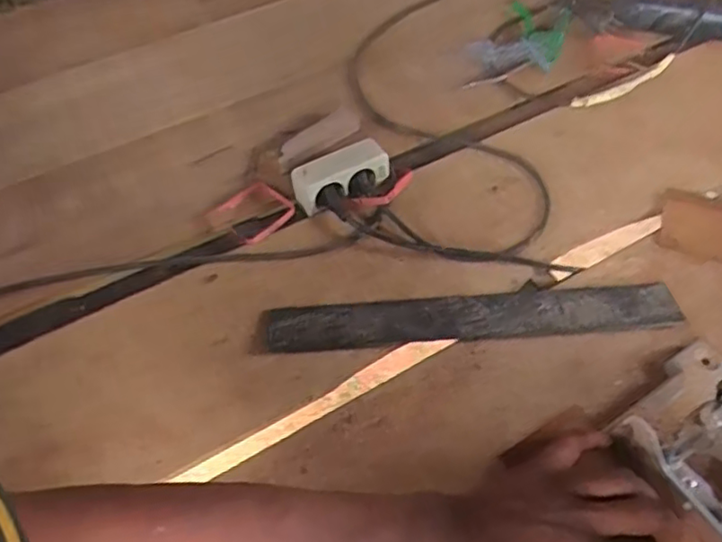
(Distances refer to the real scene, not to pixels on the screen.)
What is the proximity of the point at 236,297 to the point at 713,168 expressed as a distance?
57.9 cm

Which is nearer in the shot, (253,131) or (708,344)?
(708,344)

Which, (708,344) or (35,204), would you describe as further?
(35,204)

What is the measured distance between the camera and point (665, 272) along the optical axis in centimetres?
66.3

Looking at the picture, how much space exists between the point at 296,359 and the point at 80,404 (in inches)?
8.08

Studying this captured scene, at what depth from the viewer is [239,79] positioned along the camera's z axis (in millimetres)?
823

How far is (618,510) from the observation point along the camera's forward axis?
16.50 inches

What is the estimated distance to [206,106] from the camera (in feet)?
2.603

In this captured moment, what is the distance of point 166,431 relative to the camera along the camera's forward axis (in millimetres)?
572

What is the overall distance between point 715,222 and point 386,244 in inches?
13.71

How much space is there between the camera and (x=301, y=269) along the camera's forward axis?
667 millimetres

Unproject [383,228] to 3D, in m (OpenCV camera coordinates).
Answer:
(0.025, -0.046, 0.679)

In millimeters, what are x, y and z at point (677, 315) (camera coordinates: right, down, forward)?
(310, 43, 623)

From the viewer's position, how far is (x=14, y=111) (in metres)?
0.781

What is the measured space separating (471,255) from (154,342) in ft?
1.103

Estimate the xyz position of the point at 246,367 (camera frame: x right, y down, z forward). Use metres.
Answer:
(-0.110, 0.092, 0.605)

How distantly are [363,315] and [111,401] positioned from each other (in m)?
0.251

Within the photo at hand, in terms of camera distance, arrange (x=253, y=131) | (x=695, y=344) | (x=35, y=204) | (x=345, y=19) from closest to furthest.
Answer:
(x=695, y=344), (x=35, y=204), (x=253, y=131), (x=345, y=19)

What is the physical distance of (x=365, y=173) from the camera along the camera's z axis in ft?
2.275

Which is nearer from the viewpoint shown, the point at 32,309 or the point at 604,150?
the point at 32,309

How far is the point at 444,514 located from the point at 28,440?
38.7 centimetres

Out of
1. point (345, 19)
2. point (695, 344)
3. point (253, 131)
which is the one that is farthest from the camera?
point (345, 19)

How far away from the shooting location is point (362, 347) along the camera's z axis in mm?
613
